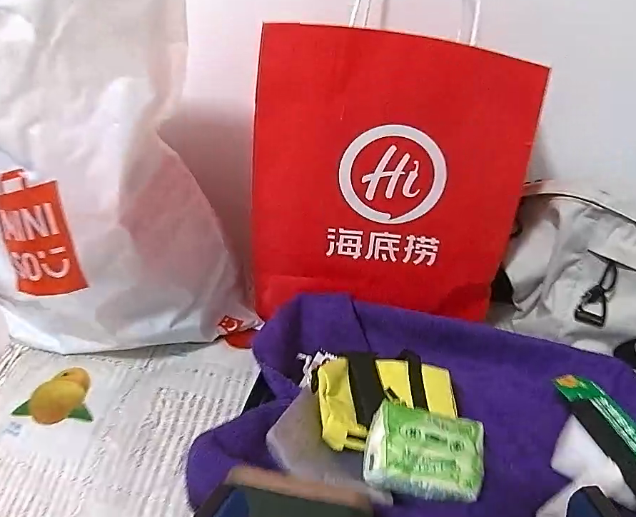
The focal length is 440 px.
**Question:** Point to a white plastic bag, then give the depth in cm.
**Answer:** x=88, y=176, 26.7 centimetres

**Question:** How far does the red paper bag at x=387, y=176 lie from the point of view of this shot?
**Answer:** 34.7 centimetres

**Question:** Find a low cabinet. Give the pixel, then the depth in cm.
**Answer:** I'd need a view that shows the low cabinet, and this one doesn't.

